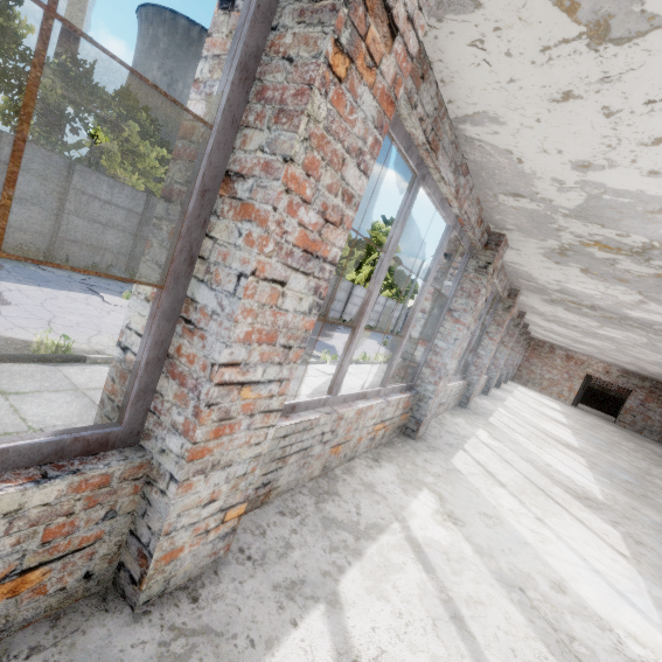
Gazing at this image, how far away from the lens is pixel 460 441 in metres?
6.47

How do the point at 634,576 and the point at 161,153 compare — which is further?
the point at 161,153

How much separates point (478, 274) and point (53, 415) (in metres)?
6.12

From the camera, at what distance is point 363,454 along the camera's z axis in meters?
4.39

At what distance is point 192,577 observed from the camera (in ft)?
6.41

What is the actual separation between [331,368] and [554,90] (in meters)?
12.2

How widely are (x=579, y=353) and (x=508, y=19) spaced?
85.9 ft

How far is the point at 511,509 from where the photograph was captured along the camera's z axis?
448 cm

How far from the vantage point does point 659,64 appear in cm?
182

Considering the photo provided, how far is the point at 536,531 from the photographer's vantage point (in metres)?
4.14

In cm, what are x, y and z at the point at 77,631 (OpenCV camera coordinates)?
(-107, 127, 151)

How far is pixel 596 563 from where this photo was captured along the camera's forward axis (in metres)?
3.95

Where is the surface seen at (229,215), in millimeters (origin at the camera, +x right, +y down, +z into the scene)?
(-424, -477, 1552)

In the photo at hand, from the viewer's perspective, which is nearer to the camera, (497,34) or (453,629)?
(497,34)

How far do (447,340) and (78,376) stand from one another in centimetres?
600

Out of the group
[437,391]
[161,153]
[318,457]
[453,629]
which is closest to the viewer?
[453,629]

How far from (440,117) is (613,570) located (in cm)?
475

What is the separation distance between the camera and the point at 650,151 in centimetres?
244

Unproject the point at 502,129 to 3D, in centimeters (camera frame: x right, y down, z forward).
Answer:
(124, -146, 279)

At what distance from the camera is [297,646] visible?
1814mm

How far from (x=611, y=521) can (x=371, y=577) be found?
4.88 m

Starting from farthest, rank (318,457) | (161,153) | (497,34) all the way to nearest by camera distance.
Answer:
(161,153) > (318,457) > (497,34)

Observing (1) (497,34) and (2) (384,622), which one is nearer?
(1) (497,34)
